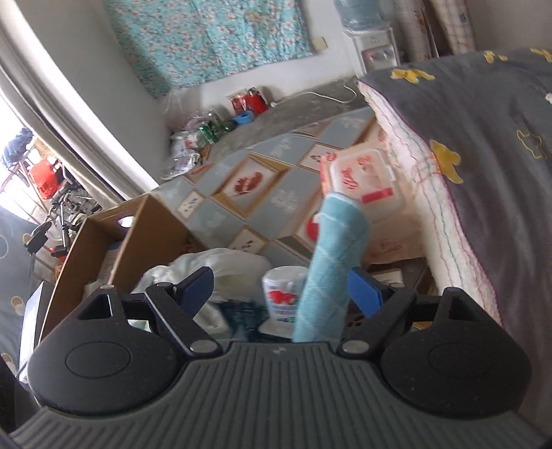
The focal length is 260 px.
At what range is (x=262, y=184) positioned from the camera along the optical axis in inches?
19.75

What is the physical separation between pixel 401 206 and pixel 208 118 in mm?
1903

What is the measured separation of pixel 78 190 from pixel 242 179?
2.148m

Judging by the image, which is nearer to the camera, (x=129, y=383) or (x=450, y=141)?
(x=129, y=383)

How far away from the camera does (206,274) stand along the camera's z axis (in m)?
0.122

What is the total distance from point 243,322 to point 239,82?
1.846 m

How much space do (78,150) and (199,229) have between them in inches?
63.26

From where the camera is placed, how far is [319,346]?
58mm

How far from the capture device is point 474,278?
0.182m

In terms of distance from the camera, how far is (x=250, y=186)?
512mm

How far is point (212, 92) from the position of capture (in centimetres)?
178.0

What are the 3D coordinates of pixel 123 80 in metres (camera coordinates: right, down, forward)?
(-1.206, -1.043, 1.500)

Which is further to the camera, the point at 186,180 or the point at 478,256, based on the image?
the point at 186,180

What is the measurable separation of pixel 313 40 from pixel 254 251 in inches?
64.63

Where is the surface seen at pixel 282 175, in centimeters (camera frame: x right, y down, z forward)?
(0.3, -7.9, 49.4)

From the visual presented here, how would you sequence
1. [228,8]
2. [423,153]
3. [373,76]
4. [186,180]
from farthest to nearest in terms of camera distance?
[228,8] → [186,180] → [373,76] → [423,153]

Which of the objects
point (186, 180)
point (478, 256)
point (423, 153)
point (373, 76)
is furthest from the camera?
point (186, 180)

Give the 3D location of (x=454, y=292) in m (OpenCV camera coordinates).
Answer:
(0.065, 0.028, 0.077)

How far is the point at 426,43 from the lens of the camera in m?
1.141

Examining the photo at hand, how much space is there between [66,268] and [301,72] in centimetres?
179.1

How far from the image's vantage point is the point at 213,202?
1.733 ft

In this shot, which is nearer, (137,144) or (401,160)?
(401,160)

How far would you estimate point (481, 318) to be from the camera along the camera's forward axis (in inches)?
2.42
